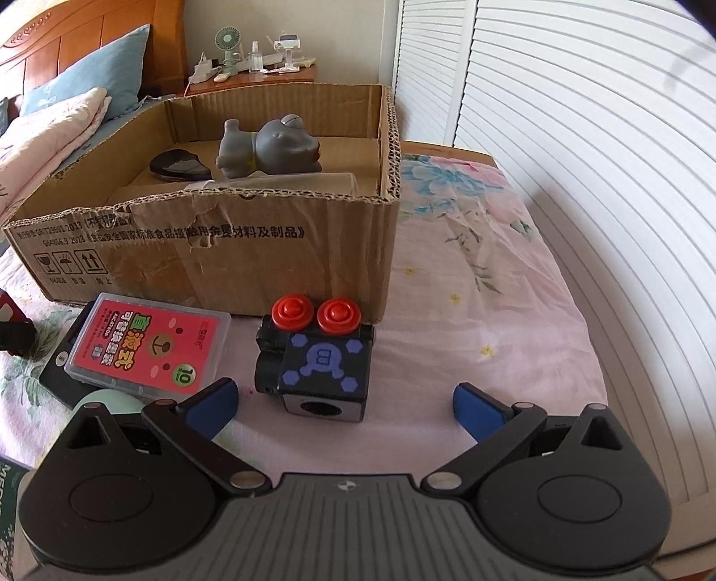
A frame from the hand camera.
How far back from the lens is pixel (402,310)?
182 mm
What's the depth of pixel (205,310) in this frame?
165 mm
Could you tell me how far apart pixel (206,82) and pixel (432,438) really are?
1266 mm
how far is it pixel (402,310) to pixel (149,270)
137 mm
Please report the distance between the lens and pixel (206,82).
906 mm
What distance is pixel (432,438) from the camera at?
135 mm
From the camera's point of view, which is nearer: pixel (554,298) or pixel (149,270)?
pixel (149,270)
